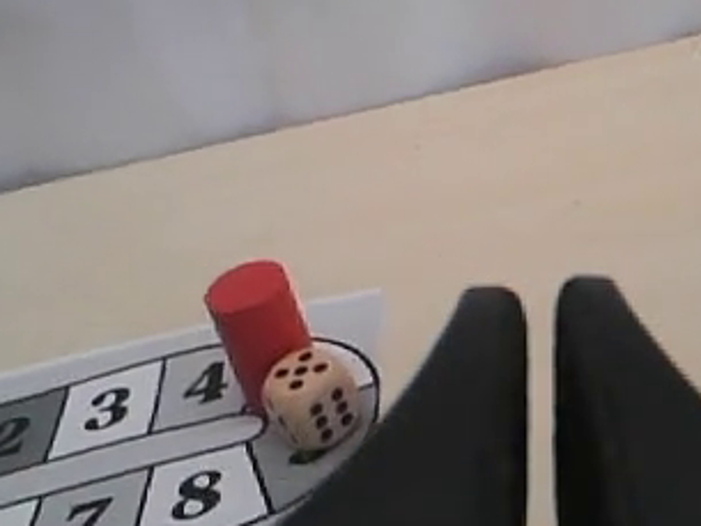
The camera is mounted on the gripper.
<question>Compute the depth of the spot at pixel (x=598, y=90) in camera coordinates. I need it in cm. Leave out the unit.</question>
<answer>64.9</answer>
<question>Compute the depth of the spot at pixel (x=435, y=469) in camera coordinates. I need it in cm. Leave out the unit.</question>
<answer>8.1</answer>
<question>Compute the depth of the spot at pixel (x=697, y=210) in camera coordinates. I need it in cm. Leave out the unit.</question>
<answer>52.0</answer>
